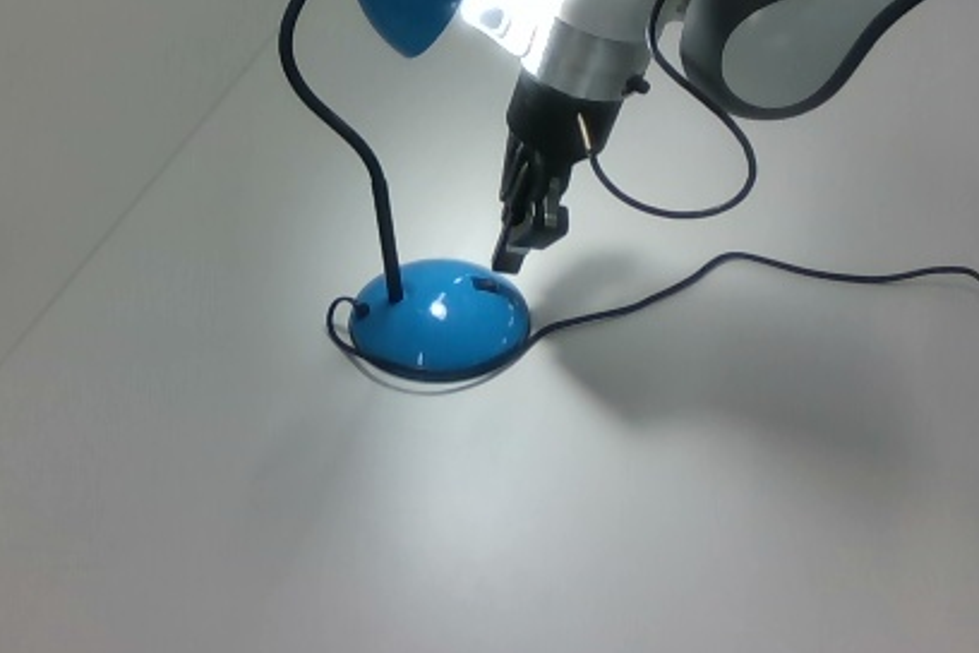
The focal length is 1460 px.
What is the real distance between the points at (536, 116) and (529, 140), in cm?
2.0
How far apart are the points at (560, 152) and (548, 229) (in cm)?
5.4
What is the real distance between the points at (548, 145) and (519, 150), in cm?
5.6
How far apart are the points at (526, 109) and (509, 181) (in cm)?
8.4
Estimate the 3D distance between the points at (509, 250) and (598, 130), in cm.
13.2
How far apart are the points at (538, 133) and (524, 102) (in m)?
0.02
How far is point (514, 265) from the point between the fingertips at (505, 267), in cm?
1.8
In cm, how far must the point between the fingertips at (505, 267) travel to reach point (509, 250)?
3.1
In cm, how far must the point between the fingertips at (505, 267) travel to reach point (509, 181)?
7.8
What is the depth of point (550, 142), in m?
1.00
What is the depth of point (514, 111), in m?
1.02
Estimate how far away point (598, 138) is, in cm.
100.7
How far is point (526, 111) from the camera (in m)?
1.00
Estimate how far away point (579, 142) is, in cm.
100.3
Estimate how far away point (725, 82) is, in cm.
86.2
